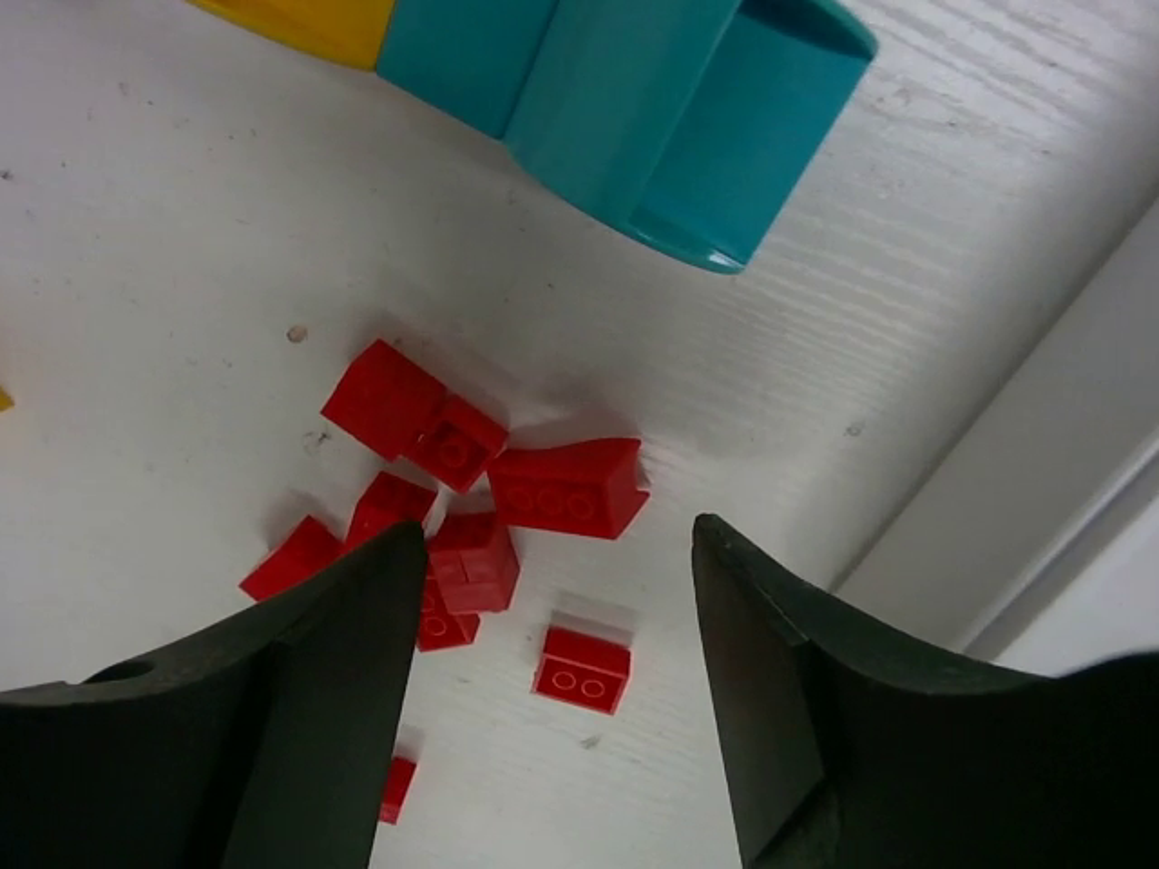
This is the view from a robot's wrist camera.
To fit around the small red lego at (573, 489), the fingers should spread 20 mm.
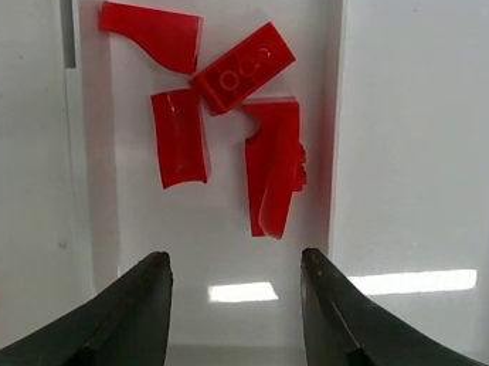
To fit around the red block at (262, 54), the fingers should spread 15 mm.
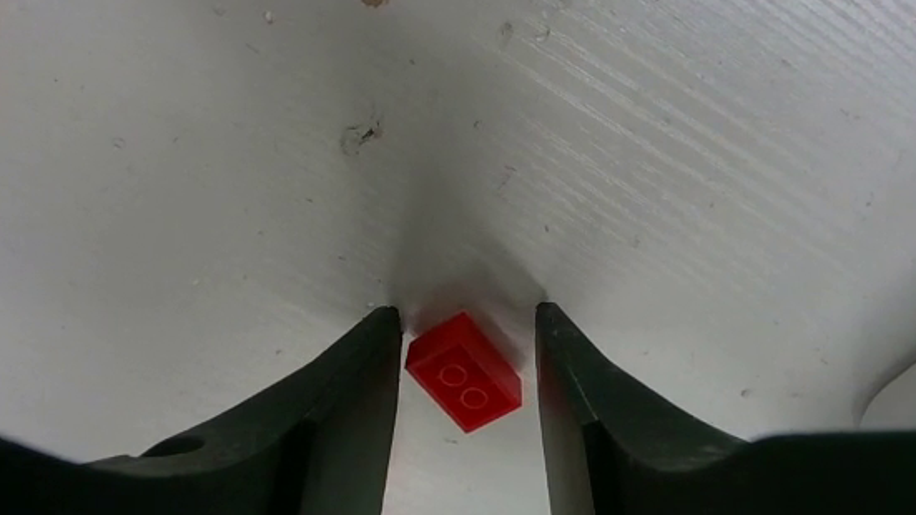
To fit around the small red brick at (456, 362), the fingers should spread 18 mm.
